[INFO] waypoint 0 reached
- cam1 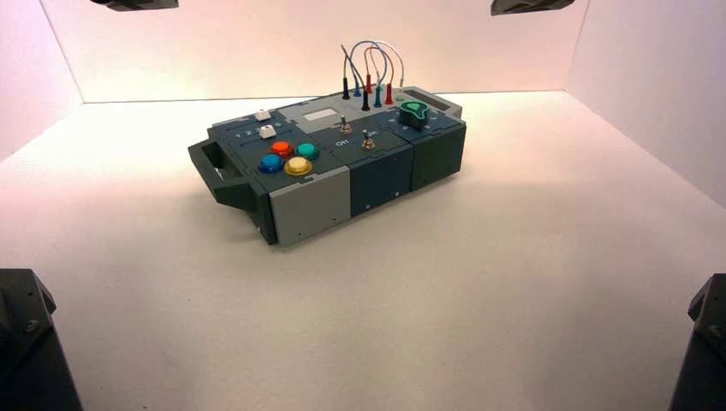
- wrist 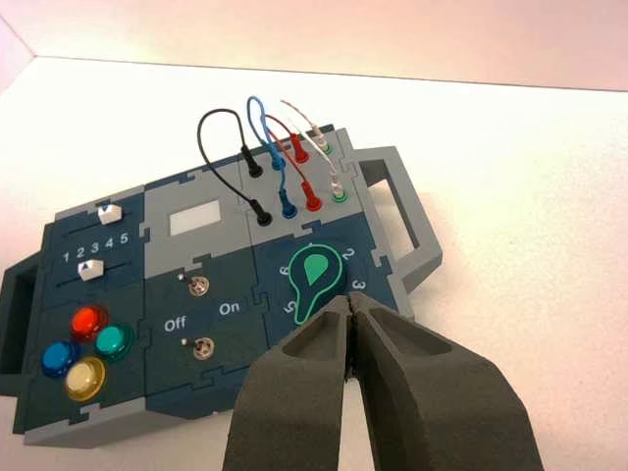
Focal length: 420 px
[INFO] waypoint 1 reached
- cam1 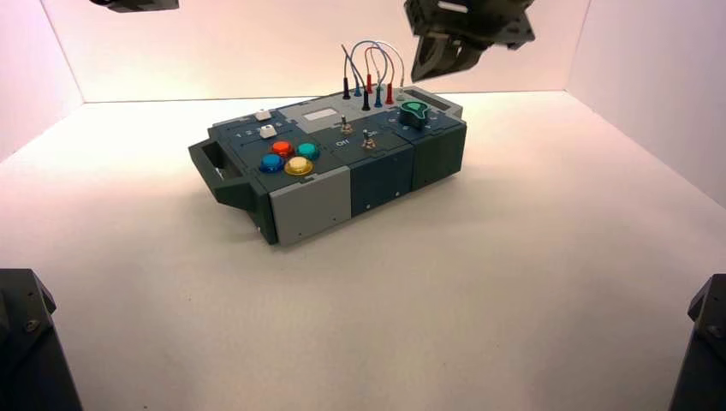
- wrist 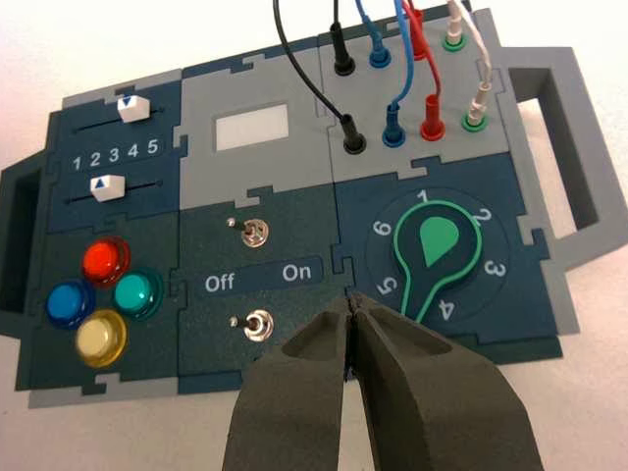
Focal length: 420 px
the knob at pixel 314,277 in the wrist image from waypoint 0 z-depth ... 30.2 cm
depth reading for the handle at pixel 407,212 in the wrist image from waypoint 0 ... 33.5 cm
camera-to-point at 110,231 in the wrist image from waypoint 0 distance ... 39.4 cm
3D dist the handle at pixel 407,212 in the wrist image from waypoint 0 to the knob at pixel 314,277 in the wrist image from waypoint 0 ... 9.6 cm
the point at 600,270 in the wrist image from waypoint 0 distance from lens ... 36.3 cm
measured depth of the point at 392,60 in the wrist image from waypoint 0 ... 46.2 cm
